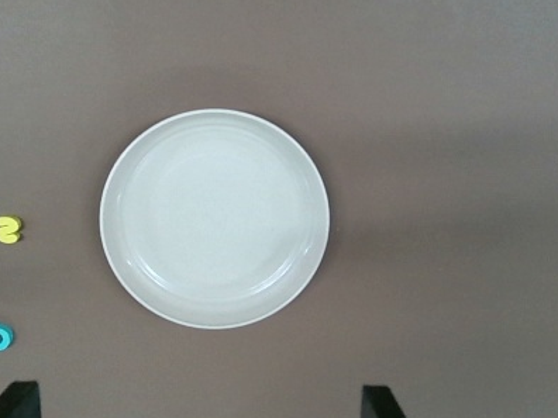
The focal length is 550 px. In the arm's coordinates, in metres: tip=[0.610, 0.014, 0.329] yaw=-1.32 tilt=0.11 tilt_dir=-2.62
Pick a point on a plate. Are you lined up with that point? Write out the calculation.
Plate: pixel (214, 203)
Where the gripper would land: (214, 186)
Offset right in the picture ≈ -0.001 m
Offset up in the picture ≈ -0.015 m
Picture right, in the arm's axes = (cos(yaw), sin(yaw)) = (cos(-1.32), sin(-1.32)) = (0.248, -0.969)
Picture up, in the arm's axes = (-sin(yaw), cos(yaw)) = (0.969, 0.248)
Move = offset right × picture right + offset up × picture up = -0.001 × (0.248, -0.969) + (-0.015) × (0.969, 0.248) = (-0.015, -0.003) m
New position = tip + move = (0.610, 0.014) + (-0.015, -0.003) = (0.595, 0.011) m
Length of the move = √((-0.015)² + (-0.003)²) = 0.015 m
Lined up (within 0.02 m)? 0.015 < 0.02, so yes
